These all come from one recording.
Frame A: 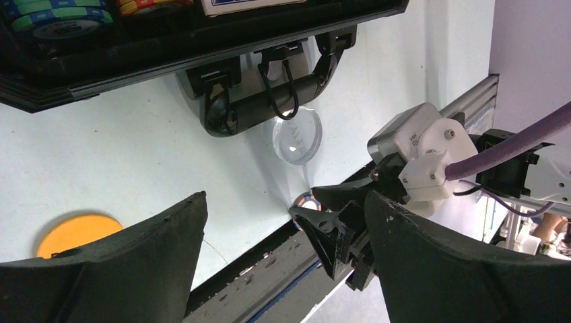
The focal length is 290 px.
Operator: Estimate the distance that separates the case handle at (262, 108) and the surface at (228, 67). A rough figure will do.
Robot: Estimated: 5 cm.
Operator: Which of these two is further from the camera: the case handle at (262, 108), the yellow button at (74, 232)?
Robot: The case handle is the farther one.
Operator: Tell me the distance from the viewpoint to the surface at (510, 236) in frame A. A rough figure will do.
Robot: It's 118 cm away.
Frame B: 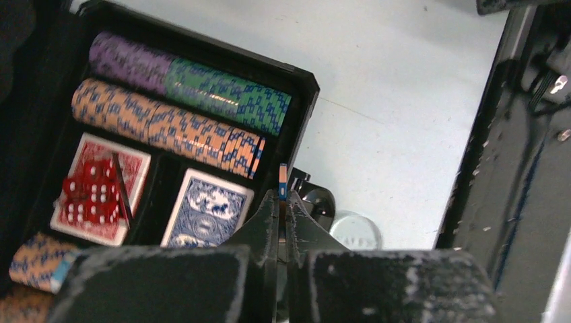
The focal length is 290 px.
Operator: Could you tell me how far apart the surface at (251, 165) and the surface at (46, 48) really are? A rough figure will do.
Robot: Estimated: 19 cm.
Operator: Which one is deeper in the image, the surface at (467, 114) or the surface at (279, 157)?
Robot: The surface at (467, 114) is more distant.
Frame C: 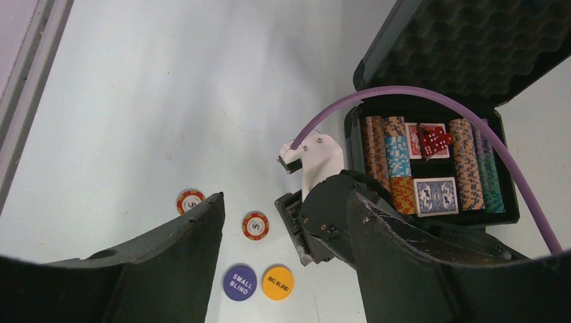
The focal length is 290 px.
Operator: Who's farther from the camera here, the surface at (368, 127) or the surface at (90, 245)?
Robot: The surface at (368, 127).
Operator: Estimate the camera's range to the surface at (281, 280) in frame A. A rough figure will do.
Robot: It's 31 cm away.
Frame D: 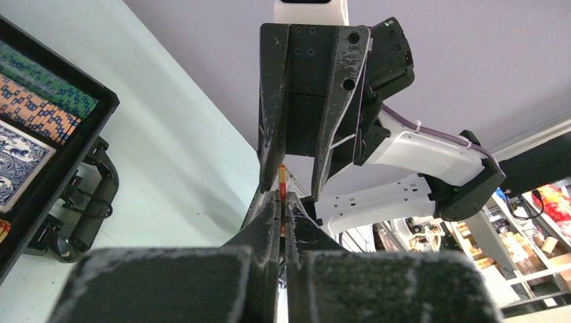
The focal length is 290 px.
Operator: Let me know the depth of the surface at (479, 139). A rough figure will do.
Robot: About 74 cm.
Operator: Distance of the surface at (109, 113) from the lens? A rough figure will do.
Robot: 39 cm or so.
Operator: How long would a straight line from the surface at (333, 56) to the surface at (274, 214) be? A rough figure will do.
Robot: Close to 13 cm.
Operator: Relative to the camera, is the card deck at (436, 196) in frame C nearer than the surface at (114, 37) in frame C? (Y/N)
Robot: N.
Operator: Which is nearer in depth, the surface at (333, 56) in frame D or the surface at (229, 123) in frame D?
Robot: Pretty sure it's the surface at (333, 56) in frame D.
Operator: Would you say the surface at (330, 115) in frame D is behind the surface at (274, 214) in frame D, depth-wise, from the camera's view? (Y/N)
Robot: Y.
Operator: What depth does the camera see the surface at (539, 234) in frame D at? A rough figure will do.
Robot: The camera is 334 cm from the surface at (539, 234) in frame D.
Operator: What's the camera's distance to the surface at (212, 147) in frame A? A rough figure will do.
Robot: It's about 23 cm away.
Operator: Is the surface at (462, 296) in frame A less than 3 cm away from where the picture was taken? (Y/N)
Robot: N.
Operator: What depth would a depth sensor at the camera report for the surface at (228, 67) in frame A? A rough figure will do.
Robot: Looks like 18 cm.
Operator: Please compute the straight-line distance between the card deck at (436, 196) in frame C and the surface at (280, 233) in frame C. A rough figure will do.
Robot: roughly 28 cm
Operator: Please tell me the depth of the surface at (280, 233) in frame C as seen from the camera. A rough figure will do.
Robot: Roughly 44 cm from the viewpoint.
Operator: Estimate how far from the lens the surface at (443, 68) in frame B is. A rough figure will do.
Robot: Roughly 31 cm.
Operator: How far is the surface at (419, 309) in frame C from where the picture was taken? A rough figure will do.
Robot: Its depth is about 7 cm.
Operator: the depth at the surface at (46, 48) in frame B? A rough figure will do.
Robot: About 23 cm from the camera.
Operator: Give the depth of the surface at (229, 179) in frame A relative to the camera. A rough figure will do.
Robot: Its depth is about 25 cm.
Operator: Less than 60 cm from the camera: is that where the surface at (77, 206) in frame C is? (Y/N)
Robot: Y.
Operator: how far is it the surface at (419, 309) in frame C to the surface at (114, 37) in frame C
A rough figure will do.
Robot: ~50 cm
